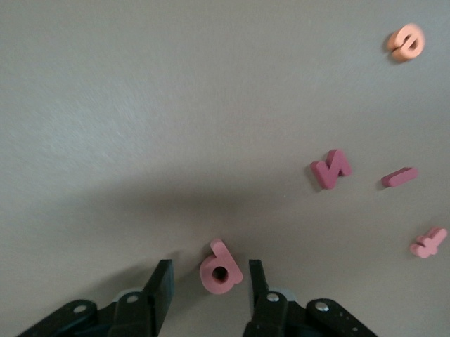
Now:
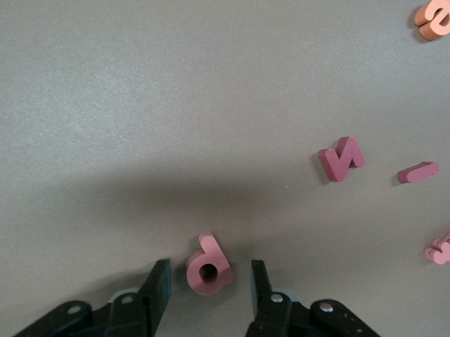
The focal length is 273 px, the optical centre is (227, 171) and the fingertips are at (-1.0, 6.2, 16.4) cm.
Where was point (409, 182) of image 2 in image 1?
[392, 186]
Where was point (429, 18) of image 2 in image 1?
[400, 44]
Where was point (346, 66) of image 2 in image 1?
[330, 88]
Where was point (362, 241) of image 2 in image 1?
[353, 240]
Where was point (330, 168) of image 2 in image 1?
[322, 178]
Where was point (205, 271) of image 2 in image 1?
[217, 273]
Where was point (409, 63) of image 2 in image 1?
[385, 82]
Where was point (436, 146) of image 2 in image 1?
[415, 153]
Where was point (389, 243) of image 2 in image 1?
[378, 242]
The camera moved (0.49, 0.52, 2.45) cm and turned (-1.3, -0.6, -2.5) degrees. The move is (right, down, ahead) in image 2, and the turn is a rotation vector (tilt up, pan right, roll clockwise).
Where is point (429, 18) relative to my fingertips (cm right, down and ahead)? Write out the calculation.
In image 1: (400, 44)
Lens distortion: small
Without the rotation = (400, 44) rotated by (1.3, 0.6, 2.5) degrees = (412, 43)
Disparity in y = 43 − 18 = 25 px
Pixels from centre = 43 − 171 = -128 px
Depth = (focal length × move down − pixels from centre × move ahead) ÷ disparity = (273 × 0.52 − (-128) × 2.45) ÷ 25 = (141.96 − (-313.6)) ÷ 25 = 455.56 ÷ 25 = 18.2 cm
Right of the camera ≈ 13.6 cm
Down from the camera ≈ -10.3 cm
Offset = (right, down, depth) − fingertips = (13.6, -10.3, 18.2) − (-1.0, 6.2, 16.4) = (14.6, -16.5, 1.8) cm
Between the fingers? no
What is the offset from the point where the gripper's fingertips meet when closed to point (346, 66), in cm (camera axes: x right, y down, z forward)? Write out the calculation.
In image 1: (330, 88)
Lens distortion: small
Without the rotation = (330, 88) rotated by (1.3, 0.6, 2.5) degrees = (338, 86)
Disparity in y = 86 − 66 = 20 px
Pixels from centre = 86 − 171 = -85 px
Depth = (focal length × move down − pixels from centre × move ahead) ÷ disparity = (273 × 0.52 − (-85) × 2.45) ÷ 20 = (141.96 − (-208.25)) ÷ 20 = 350.21 ÷ 20 = 17.5 cm
Right of the camera = (x − centre x) × depth ÷ focal length = (346 − 227) × 17.5 ÷ 273 = 7.6 cm
Down from the camera = (y − centre y) × depth ÷ focal length = (66 − 171) × 17.5 ÷ 273 = -6.7 cm
Offset = (right, down, depth) − fingertips = (7.6, -6.7, 17.5) − (-1.0, 6.2, 16.4) = (8.6, -12.9, 1.1) cm
Between the fingers? no
